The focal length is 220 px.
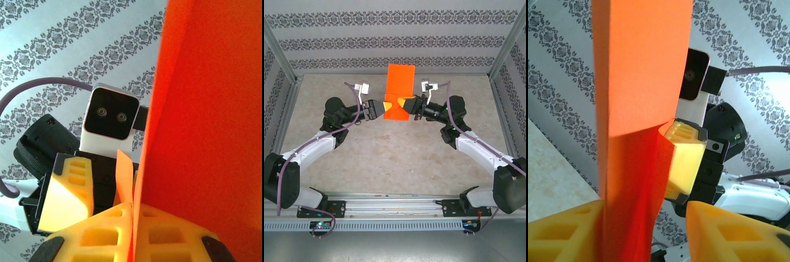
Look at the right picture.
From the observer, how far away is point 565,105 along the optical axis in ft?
2.290

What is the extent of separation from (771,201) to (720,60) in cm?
42.5

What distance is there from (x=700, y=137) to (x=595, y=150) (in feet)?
2.113

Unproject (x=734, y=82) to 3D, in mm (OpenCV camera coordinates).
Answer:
(226, -145, 660)

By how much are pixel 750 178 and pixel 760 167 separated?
38.8cm

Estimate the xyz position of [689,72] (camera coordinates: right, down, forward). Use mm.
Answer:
(26, -49, 183)

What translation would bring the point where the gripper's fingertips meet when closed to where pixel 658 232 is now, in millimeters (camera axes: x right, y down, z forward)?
(4, 343, 704)

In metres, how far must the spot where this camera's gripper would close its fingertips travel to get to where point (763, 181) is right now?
0.368

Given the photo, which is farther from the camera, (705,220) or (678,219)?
(678,219)

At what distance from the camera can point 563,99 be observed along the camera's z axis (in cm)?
69.4

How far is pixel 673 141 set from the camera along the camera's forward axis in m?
0.114

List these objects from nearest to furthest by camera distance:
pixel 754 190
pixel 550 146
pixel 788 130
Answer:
pixel 754 190, pixel 550 146, pixel 788 130

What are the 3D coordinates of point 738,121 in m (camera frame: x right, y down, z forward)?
(0.094, -0.011, 0.262)

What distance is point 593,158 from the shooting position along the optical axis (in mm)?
736

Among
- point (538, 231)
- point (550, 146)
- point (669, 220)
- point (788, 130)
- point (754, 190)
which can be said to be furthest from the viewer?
point (669, 220)

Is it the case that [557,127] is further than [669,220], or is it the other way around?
[669,220]

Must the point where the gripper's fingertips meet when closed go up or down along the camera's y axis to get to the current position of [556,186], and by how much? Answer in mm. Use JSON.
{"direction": "down", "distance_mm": 114}

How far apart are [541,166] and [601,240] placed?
0.557m

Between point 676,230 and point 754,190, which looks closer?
point 754,190

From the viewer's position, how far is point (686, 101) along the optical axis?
7.63 inches

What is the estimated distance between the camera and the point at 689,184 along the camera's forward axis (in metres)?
0.126

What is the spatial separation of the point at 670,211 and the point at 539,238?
0.769 m

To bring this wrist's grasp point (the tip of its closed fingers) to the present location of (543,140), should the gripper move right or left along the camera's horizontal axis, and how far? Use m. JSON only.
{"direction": "left", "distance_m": 0.348}

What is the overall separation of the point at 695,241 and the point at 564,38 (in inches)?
28.93

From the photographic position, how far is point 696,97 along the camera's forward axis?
0.190 meters

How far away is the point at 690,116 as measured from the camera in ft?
0.655

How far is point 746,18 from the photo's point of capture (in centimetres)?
62.2
